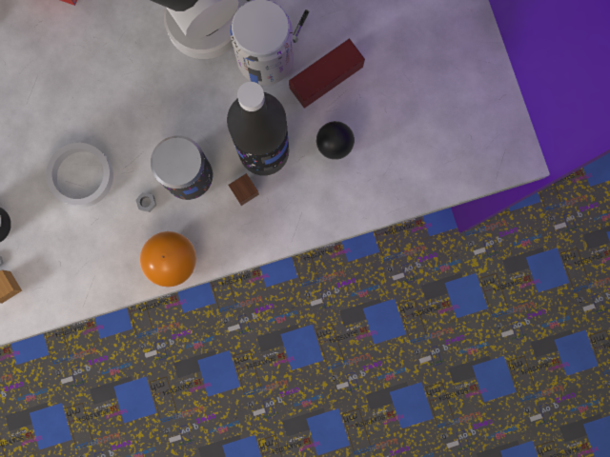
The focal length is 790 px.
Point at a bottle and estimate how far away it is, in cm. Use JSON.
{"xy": [258, 129], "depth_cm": 97.0}
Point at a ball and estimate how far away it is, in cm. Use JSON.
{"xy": [335, 140], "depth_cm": 113.8}
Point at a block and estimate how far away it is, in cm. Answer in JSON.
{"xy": [326, 73], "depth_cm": 116.3}
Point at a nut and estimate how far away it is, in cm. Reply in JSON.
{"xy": [140, 200], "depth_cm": 117.4}
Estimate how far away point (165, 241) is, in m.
1.108
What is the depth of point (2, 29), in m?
1.214
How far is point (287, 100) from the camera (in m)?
1.202
